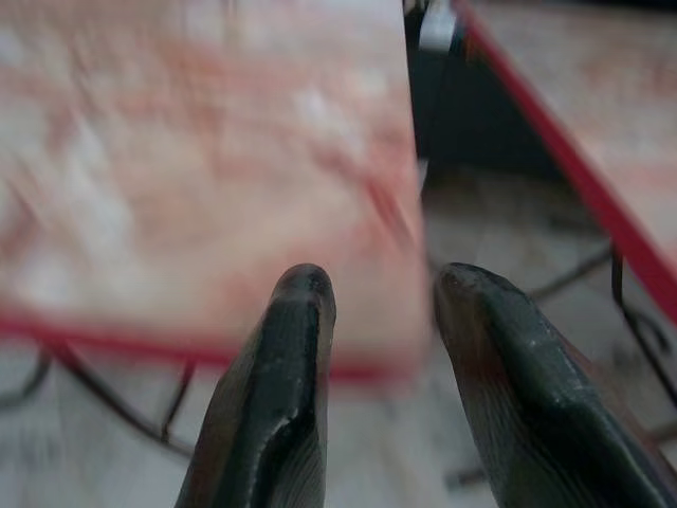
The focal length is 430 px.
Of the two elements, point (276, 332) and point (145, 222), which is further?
point (145, 222)

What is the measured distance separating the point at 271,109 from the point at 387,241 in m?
0.14

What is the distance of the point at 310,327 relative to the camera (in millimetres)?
69

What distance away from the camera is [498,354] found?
0.07 m

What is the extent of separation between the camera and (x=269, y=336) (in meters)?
0.07

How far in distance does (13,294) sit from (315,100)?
21.0cm

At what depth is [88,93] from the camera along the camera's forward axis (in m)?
0.25

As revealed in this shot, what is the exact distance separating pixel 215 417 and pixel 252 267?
0.09 metres

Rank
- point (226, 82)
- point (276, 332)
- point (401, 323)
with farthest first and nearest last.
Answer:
point (226, 82) > point (401, 323) > point (276, 332)

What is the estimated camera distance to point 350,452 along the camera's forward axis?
0.85 m

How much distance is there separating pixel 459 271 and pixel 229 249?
0.305 ft

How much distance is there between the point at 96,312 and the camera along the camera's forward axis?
0.13m

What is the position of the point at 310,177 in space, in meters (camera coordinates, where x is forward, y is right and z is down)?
(0.203, -0.013, -0.034)

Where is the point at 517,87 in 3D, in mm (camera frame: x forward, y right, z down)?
(427, 180, -163)

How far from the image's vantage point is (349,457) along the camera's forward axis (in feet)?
2.75

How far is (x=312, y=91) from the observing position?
29.8 centimetres

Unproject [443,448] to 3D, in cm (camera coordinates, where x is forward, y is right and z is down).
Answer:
(88.0, 21.7, 40.9)

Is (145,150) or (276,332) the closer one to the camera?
(276,332)

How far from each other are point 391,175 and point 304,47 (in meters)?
0.23

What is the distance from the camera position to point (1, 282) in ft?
0.44

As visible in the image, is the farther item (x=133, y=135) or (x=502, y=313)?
(x=133, y=135)

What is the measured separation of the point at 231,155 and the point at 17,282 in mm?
107

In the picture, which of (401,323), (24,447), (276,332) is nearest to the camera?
(276,332)
